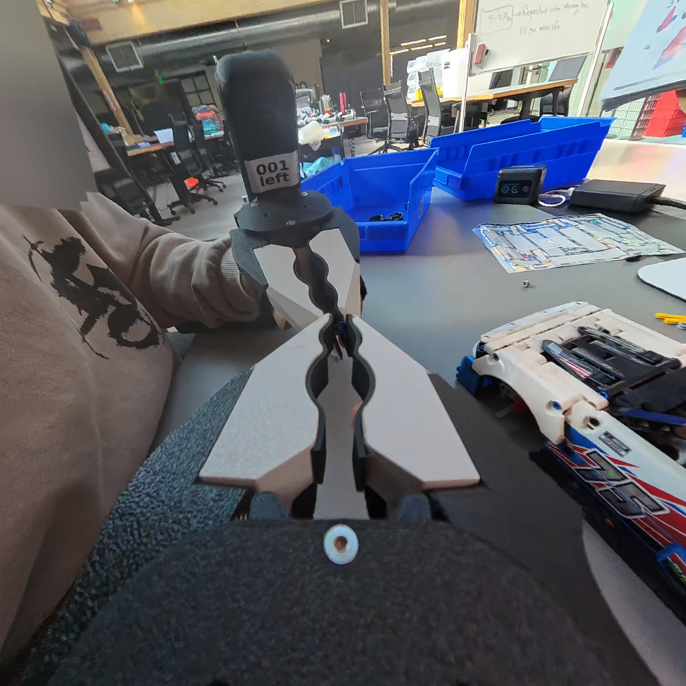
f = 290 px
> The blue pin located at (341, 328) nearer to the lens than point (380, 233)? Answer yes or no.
Yes
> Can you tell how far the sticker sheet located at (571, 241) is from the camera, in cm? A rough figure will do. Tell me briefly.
In this image, the depth of the sticker sheet located at (571, 241) is roughly 41 cm.
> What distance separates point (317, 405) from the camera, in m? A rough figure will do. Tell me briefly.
The distance between the lens and point (317, 405) is 0.08 m.
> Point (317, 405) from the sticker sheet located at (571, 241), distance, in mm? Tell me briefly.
From point (317, 405) to the sticker sheet located at (571, 241) it is 492 mm.
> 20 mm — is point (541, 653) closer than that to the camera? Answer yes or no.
No
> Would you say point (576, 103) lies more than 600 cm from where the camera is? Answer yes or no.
No
